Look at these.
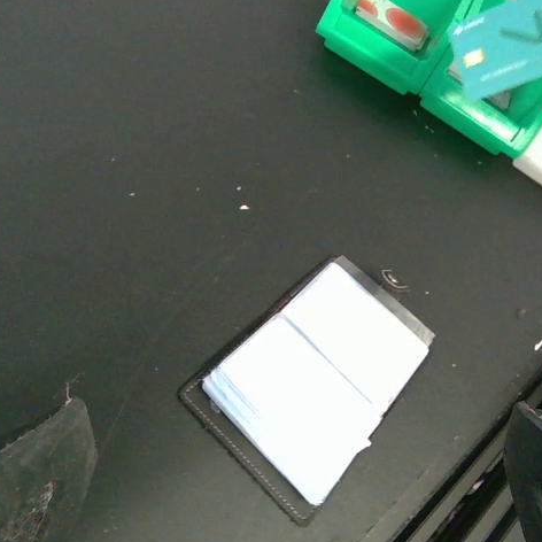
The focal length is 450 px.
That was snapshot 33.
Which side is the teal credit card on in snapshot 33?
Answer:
Right.
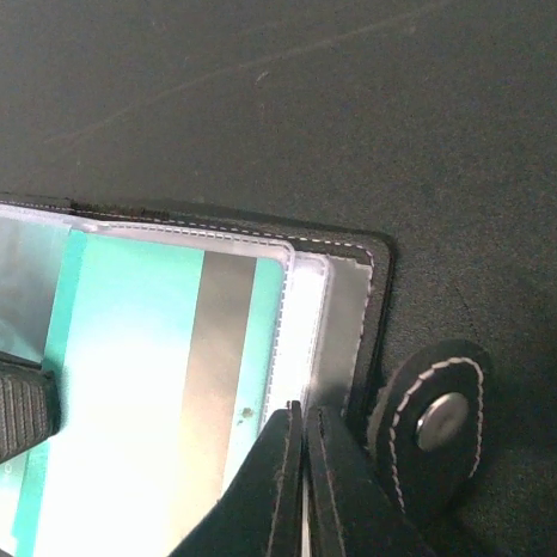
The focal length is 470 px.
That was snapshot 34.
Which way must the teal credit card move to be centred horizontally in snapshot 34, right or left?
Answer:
Right.
